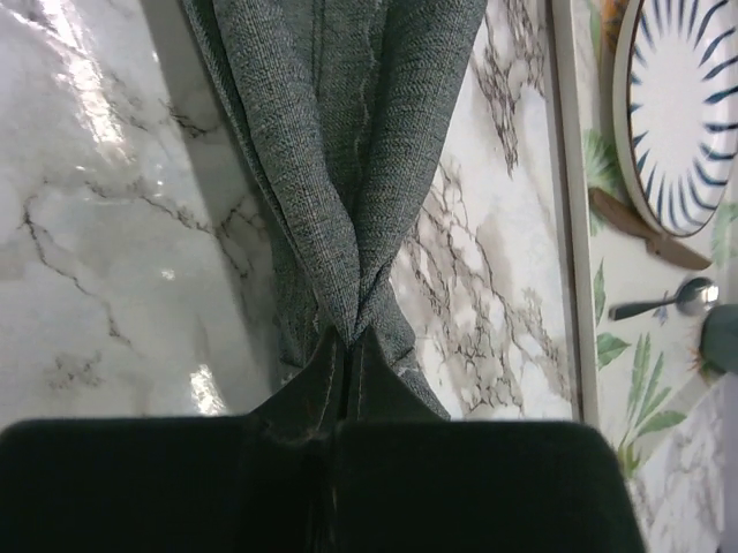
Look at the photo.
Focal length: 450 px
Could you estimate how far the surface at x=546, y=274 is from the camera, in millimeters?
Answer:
around 297 millimeters
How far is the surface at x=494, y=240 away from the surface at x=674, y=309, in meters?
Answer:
around 0.248 meters
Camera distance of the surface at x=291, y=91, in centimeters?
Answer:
around 13.9 centimeters
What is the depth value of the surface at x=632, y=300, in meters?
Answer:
around 0.355 meters
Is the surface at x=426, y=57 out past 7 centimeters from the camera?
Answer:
yes
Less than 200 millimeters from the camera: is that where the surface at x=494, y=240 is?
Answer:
no
